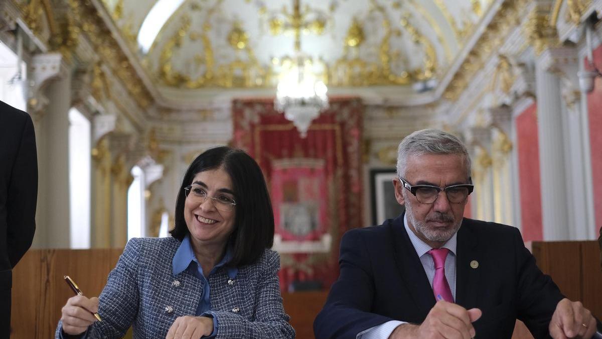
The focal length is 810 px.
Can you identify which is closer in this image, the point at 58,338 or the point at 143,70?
the point at 58,338

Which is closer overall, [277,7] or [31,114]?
[31,114]

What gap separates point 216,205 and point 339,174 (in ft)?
39.2

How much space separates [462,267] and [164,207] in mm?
12531

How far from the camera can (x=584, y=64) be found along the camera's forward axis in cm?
787

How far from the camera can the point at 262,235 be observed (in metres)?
2.96

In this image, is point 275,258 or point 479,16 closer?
point 275,258

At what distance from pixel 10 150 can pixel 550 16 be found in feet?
23.0

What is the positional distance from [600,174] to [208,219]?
5710mm

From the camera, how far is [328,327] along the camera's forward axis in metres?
2.64

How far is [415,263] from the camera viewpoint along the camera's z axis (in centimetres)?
289

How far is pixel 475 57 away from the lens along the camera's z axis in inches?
473

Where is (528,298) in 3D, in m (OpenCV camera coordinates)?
(0.81, 0.46, 2.89)

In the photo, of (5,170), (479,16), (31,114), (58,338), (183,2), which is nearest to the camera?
(58,338)

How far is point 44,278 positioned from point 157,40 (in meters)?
11.2

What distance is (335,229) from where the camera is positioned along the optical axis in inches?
576

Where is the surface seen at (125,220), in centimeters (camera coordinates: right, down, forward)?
(-276, 80, 1277)

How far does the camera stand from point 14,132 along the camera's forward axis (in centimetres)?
302

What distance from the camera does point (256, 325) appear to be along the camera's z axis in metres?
2.69

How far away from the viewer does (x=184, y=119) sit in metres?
15.4

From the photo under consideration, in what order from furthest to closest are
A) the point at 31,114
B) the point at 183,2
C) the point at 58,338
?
1. the point at 183,2
2. the point at 31,114
3. the point at 58,338

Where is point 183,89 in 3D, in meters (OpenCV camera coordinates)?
(-2.22, -1.51, 15.37)

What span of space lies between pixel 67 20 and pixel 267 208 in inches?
264
